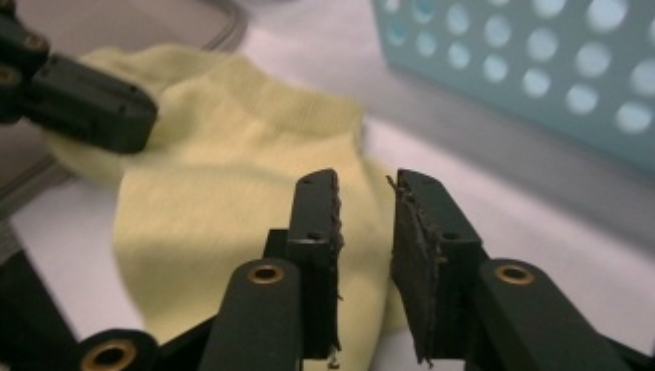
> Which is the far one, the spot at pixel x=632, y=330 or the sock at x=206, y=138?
sock at x=206, y=138
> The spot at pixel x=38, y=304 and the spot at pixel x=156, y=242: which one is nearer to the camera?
spot at pixel x=156, y=242
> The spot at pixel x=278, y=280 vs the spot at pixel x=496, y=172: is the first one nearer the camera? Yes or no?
Yes.
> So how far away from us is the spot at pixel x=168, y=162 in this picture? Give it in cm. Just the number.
16.6
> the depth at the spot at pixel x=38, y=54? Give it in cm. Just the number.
15.6
